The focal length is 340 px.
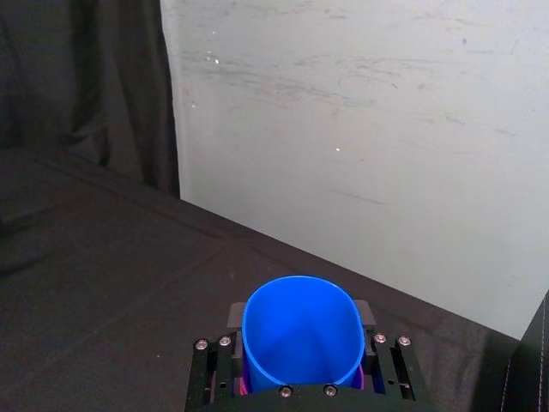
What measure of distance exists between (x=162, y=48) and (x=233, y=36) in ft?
0.63

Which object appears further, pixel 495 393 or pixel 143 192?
pixel 143 192

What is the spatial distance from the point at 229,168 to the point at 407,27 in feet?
1.63

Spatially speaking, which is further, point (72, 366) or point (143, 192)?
point (143, 192)

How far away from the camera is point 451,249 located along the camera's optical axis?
0.62 meters

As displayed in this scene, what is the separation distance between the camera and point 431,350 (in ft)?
0.99

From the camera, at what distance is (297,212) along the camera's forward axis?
30.87 inches

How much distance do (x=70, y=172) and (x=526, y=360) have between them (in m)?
0.70

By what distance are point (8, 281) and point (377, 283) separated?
399 mm

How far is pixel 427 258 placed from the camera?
64.9 centimetres

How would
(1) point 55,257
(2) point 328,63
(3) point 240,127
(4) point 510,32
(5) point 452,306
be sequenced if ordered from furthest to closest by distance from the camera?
(3) point 240,127 > (5) point 452,306 > (2) point 328,63 > (4) point 510,32 > (1) point 55,257

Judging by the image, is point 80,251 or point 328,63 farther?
point 328,63

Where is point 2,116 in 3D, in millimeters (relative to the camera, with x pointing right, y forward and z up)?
(-557, 677, 192)

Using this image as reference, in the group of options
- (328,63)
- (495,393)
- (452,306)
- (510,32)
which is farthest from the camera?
(452,306)

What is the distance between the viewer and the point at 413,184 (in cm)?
61.2

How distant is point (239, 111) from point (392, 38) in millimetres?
358

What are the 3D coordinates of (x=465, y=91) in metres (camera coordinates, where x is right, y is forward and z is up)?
(0.288, 0.515, 0.184)

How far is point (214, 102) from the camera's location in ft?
2.63

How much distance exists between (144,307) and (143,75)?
0.65 metres

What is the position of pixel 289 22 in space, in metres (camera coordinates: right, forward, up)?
(0.022, 0.630, 0.354)

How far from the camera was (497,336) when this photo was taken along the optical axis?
0.32 m

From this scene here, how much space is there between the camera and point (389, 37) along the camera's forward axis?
546 millimetres

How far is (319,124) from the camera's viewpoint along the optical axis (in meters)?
0.67
